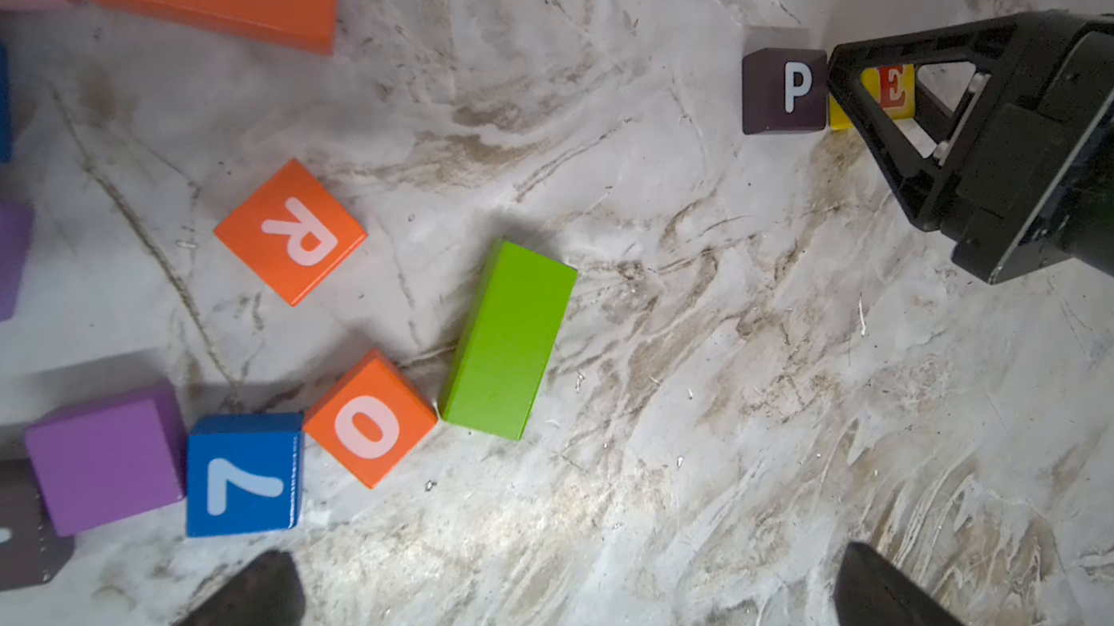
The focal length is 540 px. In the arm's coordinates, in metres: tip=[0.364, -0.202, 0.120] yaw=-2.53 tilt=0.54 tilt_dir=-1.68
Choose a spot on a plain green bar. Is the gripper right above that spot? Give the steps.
Plain green bar: pixel (525, 284)
Going straight down, the gripper lands at: (468, 407)
Gap right in the image ≈ 0.019 m
Gap up in the image ≈ 0.038 m
Image right, in the arm's axes = (cos(yaw), sin(yaw)) = (cos(-2.53), sin(-2.53)) = (-0.819, -0.574)
Image up, in the arm's axes = (-sin(yaw), cos(yaw)) = (0.574, -0.819)
Move = gap right · image right + gap up · image up = 0.019 · (-0.819, -0.574) + 0.038 · (0.574, -0.819) = (0.006, -0.042) m
Target = tip + move = (0.364, -0.202) + (0.006, -0.042) = (0.370, -0.244) m
Length of the move = √(0.006² + (-0.042)²) = 0.042 m
Lined up (within 0.02 m)? 0.042 ≥ 0.02, so no
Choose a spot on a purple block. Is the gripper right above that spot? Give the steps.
Purple block: pixel (108, 448)
Going straight down, the gripper lands at: (468, 407)
Gap right in the image ≈ -0.098 m
Gap up in the image ≈ 0.001 m
Image right, in the arm's axes = (cos(yaw), sin(yaw)) = (cos(-2.53), sin(-2.53)) = (-0.819, -0.574)
Image up, in the arm's axes = (-sin(yaw), cos(yaw)) = (0.574, -0.819)
Move = gap right · image right + gap up · image up = -0.098 · (-0.819, -0.574) + 0.001 · (0.574, -0.819) = (0.081, 0.055) m
Target = tip + move = (0.364, -0.202) + (0.081, 0.055) = (0.445, -0.147) m
Length of the move = √(0.081² + 0.055²) = 0.098 m
Lined up (within 0.02 m)? 0.098 ≥ 0.02, so no
